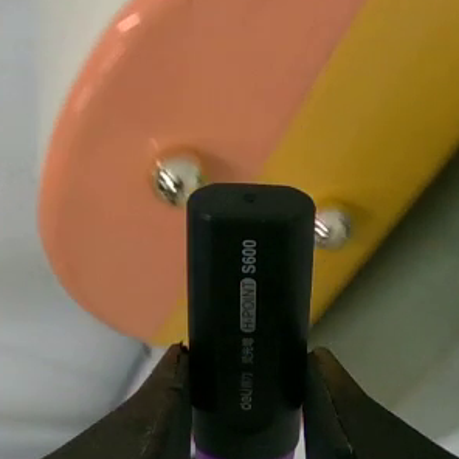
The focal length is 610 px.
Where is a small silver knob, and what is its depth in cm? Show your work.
Pixel: (177, 176)
Edge pixels: (158, 196), (193, 158)
Apparent size = √((193 − 158)² + (196 − 158)²) = 52 px
Actual size ≈ 1.9 cm
Depth = focal length × actual size / apparent size = 610 × 1.9 / 52 = 22.3 cm
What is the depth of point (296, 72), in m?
0.223
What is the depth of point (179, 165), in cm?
22.9
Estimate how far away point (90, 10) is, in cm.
22.3
